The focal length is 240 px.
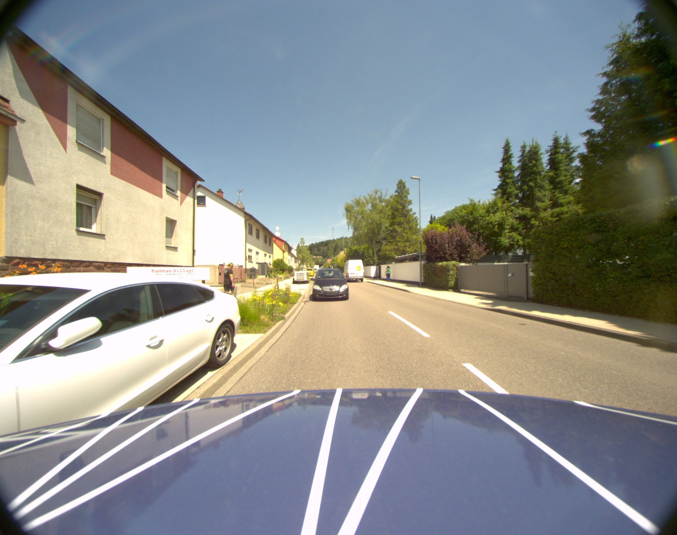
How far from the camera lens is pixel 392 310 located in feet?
30.0

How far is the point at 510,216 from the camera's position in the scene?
1907cm

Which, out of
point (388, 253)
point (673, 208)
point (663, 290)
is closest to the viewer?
point (673, 208)

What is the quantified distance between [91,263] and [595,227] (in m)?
15.5

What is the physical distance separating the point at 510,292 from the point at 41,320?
13.0 meters

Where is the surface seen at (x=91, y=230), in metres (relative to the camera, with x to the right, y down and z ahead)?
(-8.58, -1.35, 8.22)

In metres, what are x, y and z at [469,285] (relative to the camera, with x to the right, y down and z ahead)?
(7.20, 0.87, 13.23)

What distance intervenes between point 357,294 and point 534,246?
31.0ft

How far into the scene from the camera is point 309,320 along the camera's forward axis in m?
7.81

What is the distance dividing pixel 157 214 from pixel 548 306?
1641 centimetres

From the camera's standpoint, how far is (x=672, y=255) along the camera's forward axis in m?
5.22

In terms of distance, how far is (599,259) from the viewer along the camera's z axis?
6.43 metres

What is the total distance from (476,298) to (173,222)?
53.1ft

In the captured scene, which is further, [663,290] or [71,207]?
[71,207]

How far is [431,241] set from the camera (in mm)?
16476

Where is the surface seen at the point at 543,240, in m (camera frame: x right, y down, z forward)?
(6.88, -0.99, 8.04)

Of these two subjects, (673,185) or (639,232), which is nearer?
(639,232)

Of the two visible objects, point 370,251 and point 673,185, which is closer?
point 673,185

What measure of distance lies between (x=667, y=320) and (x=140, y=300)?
32.2 ft

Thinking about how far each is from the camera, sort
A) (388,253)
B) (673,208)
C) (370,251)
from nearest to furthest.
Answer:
(673,208) < (388,253) < (370,251)

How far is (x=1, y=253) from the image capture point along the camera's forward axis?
5698mm

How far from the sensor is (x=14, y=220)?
5896 mm

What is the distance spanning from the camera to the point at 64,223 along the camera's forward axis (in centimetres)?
707
